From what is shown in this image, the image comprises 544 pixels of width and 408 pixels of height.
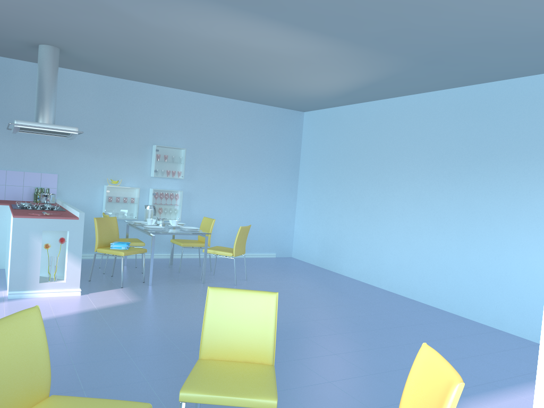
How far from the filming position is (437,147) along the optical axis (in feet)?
18.0

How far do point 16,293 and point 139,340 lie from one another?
1.58 meters

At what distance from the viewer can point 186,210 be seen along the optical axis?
711 cm

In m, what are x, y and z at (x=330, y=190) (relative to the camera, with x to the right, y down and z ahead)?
(0.90, -0.21, 7.22)

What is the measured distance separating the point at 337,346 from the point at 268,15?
2.61m

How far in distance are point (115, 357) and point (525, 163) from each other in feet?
13.1

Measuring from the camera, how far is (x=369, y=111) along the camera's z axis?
6.61m

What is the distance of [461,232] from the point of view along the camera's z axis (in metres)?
5.03

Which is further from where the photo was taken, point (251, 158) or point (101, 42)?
point (251, 158)

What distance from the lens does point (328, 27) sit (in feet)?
12.3

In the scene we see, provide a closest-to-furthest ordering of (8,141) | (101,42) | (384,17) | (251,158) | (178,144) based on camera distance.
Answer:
(384,17)
(101,42)
(8,141)
(178,144)
(251,158)

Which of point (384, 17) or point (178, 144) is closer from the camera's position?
point (384, 17)

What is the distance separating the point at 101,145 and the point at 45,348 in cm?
511

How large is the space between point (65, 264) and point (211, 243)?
300 cm

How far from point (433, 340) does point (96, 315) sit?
2871 mm

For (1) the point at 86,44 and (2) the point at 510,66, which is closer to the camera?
(2) the point at 510,66

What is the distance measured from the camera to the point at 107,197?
6.36 meters

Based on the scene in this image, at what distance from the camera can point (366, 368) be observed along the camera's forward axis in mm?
3263

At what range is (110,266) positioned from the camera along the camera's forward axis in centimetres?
603

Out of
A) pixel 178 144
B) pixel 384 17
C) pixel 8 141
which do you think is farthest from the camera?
pixel 178 144

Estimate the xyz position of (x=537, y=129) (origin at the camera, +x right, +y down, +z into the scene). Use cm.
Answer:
(253, -71, 449)

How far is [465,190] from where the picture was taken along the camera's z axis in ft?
16.5

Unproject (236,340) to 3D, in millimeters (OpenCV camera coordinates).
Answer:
(-170, 646, 2232)
